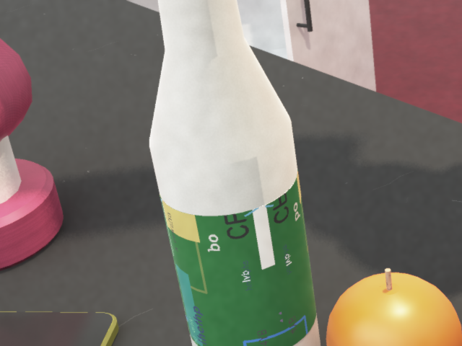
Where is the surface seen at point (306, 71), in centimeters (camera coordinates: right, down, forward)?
(6.3, -8.5, 78.6)

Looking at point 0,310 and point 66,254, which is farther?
point 66,254

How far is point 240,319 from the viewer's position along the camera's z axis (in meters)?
0.403

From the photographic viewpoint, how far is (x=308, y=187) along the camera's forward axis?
24.28 inches

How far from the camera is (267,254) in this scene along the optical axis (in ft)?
1.281

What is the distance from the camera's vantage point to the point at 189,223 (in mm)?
386

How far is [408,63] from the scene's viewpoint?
2.890 metres

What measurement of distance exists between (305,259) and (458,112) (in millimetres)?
2227

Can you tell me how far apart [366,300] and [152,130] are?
12.1 cm

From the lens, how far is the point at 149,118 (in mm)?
750

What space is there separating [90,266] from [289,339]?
0.194 metres

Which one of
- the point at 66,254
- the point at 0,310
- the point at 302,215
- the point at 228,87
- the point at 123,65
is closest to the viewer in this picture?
the point at 228,87

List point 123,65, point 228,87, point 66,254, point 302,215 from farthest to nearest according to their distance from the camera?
1. point 123,65
2. point 66,254
3. point 302,215
4. point 228,87

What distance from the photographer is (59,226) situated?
610mm

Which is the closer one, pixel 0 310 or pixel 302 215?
pixel 302 215

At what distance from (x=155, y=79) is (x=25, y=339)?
36.2 centimetres

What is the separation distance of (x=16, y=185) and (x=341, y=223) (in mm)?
206

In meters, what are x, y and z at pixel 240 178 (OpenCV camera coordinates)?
(0.004, 0.002, 0.371)

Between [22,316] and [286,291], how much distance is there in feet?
0.612

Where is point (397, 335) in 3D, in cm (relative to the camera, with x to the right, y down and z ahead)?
(7.1, 6.9, 40.0)

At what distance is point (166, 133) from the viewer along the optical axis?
37.4 cm

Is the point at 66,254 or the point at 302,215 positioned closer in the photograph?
the point at 302,215

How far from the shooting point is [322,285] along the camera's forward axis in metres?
0.520
